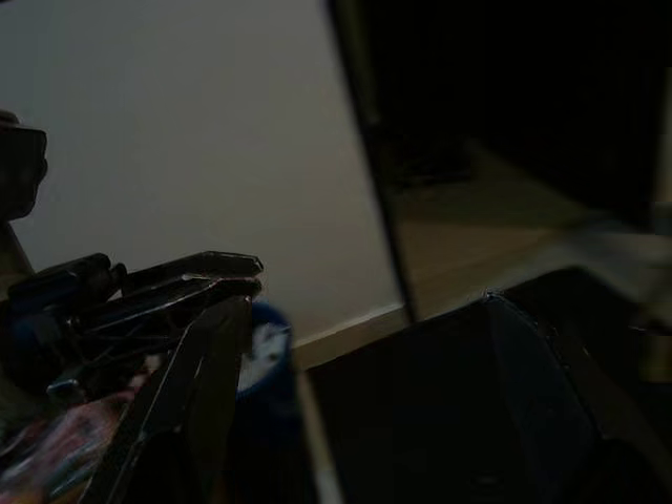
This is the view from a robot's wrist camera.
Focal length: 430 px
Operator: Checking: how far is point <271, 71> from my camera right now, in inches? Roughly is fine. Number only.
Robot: 32
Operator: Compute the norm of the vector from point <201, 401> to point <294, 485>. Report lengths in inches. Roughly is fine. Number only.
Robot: 37
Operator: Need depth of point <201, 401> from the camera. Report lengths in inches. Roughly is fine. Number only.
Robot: 3
